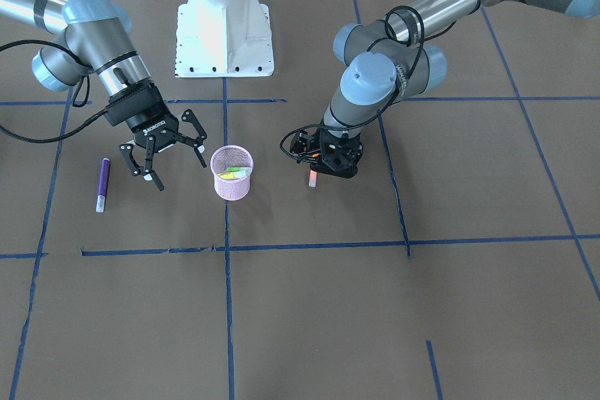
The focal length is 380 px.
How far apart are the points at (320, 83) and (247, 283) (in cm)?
57.3
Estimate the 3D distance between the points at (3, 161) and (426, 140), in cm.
102.6
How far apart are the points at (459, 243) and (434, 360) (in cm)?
26.9
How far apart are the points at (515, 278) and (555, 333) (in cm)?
12.5
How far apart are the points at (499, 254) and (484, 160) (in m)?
0.249
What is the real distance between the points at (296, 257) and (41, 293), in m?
0.533
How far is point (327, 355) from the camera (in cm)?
75.4
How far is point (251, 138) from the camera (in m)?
0.957
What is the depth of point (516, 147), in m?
0.976
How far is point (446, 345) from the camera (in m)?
0.774
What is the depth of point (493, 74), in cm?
107.4
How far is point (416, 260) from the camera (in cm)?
84.3
